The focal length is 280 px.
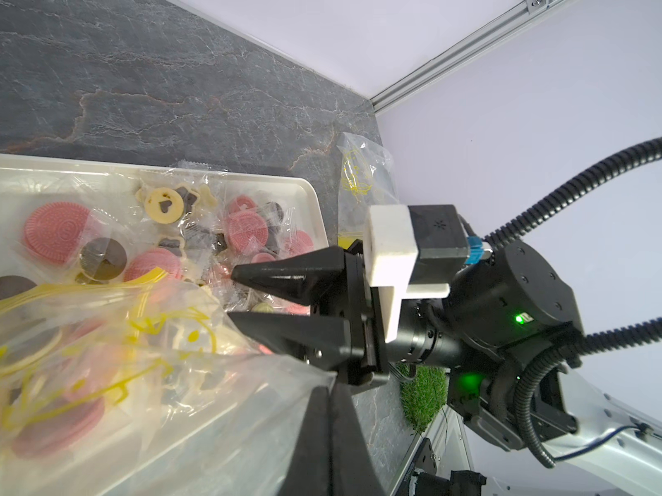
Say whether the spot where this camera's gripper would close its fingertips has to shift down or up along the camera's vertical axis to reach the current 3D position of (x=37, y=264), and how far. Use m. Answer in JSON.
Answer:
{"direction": "up", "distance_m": 0.038}

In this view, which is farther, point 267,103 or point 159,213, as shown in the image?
point 267,103

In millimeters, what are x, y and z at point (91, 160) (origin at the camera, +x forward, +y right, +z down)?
(234, -207, -71)

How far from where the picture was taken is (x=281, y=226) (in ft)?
1.114

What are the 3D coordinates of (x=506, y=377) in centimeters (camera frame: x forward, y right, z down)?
(18.7, 11.5, 7.9)

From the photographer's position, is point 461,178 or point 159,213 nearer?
point 159,213

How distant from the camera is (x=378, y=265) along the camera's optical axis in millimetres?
127

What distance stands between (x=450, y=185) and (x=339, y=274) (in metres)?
0.615

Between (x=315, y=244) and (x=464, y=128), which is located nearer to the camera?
(x=315, y=244)

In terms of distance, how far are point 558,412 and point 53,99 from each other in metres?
0.447

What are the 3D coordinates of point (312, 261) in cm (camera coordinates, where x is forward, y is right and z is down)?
(18.4, -1.2, 0.9)

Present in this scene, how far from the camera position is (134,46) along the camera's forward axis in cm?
27.9

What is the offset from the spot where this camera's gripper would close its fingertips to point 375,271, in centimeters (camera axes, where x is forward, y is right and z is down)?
(3.5, 2.3, -3.9)

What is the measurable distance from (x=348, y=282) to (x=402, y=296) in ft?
0.145

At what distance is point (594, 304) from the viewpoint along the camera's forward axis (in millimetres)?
593

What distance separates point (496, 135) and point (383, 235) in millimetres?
661

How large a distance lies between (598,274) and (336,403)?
73.4 centimetres

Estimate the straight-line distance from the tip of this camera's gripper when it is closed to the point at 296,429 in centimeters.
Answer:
7.4

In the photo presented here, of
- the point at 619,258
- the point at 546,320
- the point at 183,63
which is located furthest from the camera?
the point at 619,258

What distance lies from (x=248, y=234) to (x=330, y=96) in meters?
0.397

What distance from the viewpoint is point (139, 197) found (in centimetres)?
23.6

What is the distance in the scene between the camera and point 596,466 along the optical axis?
0.699ft

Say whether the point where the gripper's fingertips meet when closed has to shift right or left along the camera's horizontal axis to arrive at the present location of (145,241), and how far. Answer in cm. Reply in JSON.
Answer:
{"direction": "left", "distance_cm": 15.6}

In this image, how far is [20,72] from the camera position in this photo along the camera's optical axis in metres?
0.208

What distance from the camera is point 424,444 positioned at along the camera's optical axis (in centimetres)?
57.7

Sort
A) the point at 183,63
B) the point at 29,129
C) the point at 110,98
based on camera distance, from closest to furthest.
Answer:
the point at 29,129, the point at 110,98, the point at 183,63

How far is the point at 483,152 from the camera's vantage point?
65.6cm
